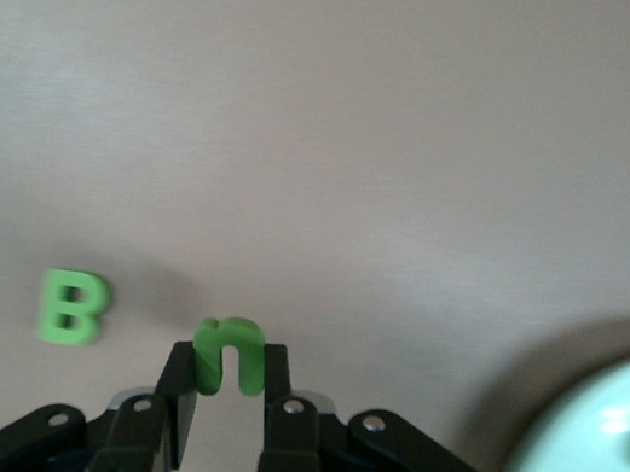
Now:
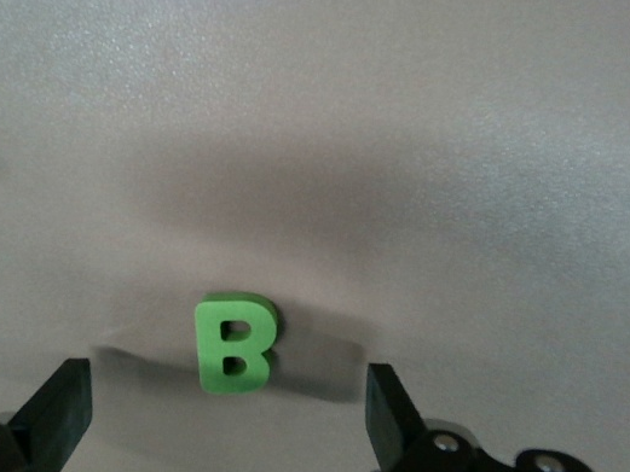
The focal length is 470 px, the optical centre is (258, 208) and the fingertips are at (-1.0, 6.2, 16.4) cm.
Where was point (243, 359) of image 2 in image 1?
[77, 317]
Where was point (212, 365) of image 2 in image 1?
[54, 319]
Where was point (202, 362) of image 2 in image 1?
[46, 317]
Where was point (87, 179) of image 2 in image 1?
out of view
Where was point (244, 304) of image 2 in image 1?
[83, 275]
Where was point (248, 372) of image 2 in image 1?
[80, 328]
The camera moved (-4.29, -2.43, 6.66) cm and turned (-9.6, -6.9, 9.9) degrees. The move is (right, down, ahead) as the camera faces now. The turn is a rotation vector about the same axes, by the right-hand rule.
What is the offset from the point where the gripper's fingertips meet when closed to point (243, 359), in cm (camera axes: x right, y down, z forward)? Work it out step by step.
Same point in image 1: (77, 317)
Lens distortion: small
With the camera's turn undone = (77, 317) rotated by (9.6, 6.9, -9.9) degrees = (157, 257)
Parallax in y = 257 - 359 = -102 px
Pixels from centre = 257 - 208 = 49 px
Depth = (focal length · move down - pixels from centre · move ahead) / parallax = (470 · (-2.43) - 49 · 6.66) / (-102) = (-1142.1 - 326.34) / (-102) = -1468.44 / (-102) = 14.4 cm
Right of the camera = (x - centre x) · depth / focal length = (243 - 258) · 14.4 / 470 = -0.5 cm
Down from the camera = (y - centre y) · depth / focal length = (359 - 208) · 14.4 / 470 = 4.6 cm
Offset = (right, down, depth) - fingertips = (-0.5, 4.6, 14.4) - (-1.0, 6.2, 16.4) = (0.5, -1.6, -2.0) cm
If I closed now, would that point be between the fingertips? maybe
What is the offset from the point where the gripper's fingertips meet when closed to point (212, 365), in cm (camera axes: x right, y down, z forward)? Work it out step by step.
Same point in image 1: (54, 319)
Lens distortion: small
With the camera's turn undone = (54, 319) rotated by (9.6, 6.9, -9.9) degrees = (137, 262)
Parallax in y = 262 - 365 = -103 px
Pixels from centre = 262 - 208 = 54 px
Depth = (focal length · move down - pixels from centre · move ahead) / parallax = (470 · (-2.43) - 54 · 6.66) / (-103) = (-1142.1 - 359.64) / (-103) = -1501.74 / (-103) = 14.6 cm
Right of the camera = (x - centre x) · depth / focal length = (212 - 258) · 14.6 / 470 = -1.4 cm
Down from the camera = (y - centre y) · depth / focal length = (365 - 208) · 14.6 / 470 = 4.9 cm
Offset = (right, down, depth) - fingertips = (-1.4, 4.9, 14.6) - (-1.0, 6.2, 16.4) = (-0.4, -1.3, -1.8) cm
If I closed now, would that point be between the fingertips? maybe
